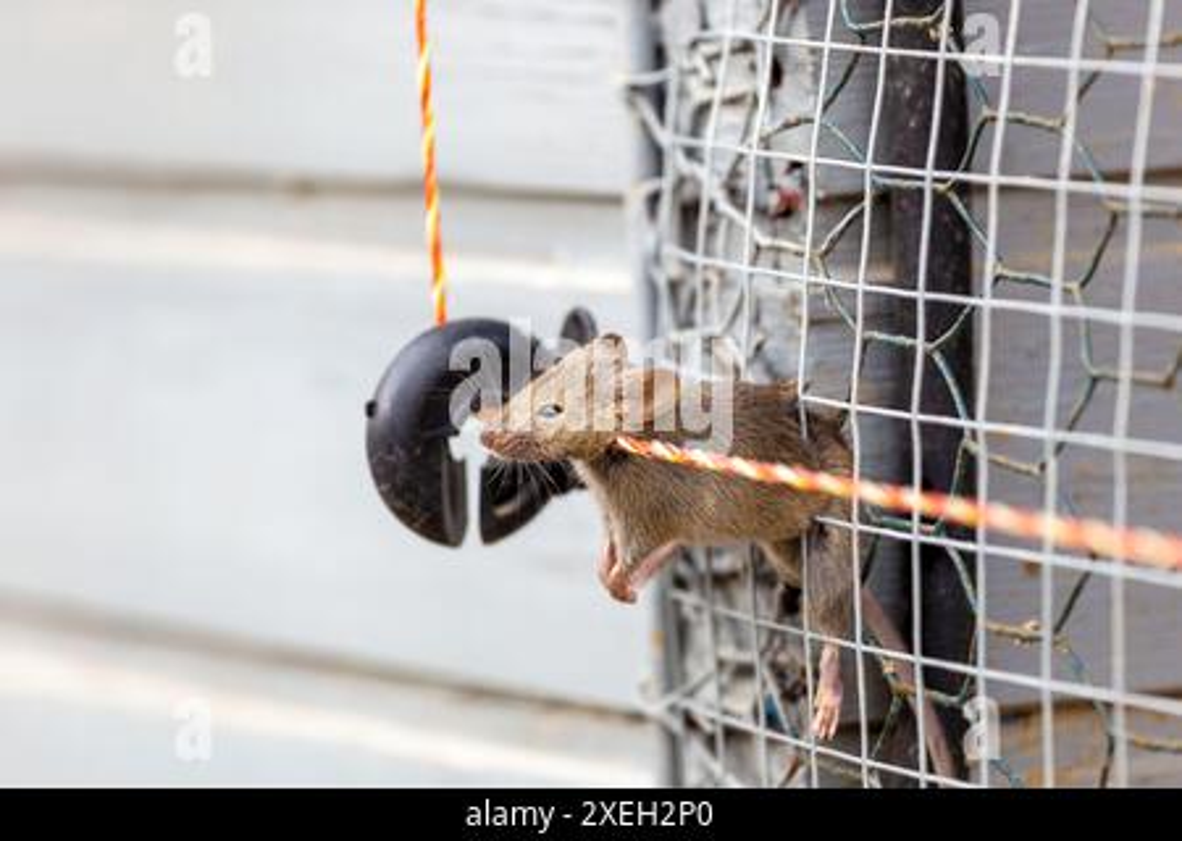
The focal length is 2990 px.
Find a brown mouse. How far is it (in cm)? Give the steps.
Location: (700, 498)
Edges: (547, 371), (952, 760)
Span in pixels = √((952 − 547)² + (760 − 371)²) = 562 px
Actual span ≈ 8.2 cm
Distance = focal length × actual span ÷ span in pixels = 2990 × 8.2 ÷ 562 = 43.6 cm
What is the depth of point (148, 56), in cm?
57.3
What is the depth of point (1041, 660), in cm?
43.3
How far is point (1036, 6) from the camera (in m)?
0.419
